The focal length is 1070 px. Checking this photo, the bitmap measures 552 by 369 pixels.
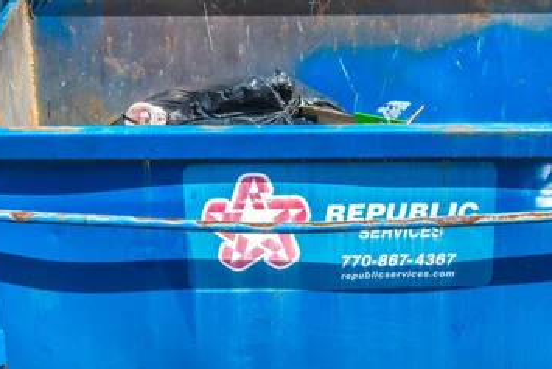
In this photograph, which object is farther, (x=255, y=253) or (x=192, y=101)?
(x=192, y=101)

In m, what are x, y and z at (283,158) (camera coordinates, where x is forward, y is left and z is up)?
(2.95, -0.02, 0.07)

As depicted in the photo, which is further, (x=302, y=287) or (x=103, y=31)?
(x=103, y=31)

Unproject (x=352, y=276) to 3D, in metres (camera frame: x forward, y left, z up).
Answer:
(3.11, -0.22, -0.27)

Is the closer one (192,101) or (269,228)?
(269,228)

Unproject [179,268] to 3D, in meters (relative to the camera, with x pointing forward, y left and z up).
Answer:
(3.11, 0.28, -0.24)

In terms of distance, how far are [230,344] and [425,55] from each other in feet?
5.84

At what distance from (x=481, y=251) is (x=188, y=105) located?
5.28ft

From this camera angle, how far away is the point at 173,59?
454 cm

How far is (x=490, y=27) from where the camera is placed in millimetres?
4376

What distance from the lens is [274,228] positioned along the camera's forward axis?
2942 mm

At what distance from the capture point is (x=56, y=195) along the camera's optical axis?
3032 millimetres

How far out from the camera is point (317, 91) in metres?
4.48

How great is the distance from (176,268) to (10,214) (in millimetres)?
490

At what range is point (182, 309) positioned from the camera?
10.4 feet

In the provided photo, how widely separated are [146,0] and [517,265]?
6.84ft

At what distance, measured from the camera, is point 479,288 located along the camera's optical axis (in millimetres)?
3115

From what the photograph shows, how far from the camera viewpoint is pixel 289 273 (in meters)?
3.11

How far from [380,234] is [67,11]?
1.98 m

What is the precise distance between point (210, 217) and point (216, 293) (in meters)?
0.25

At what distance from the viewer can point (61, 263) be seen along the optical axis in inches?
123
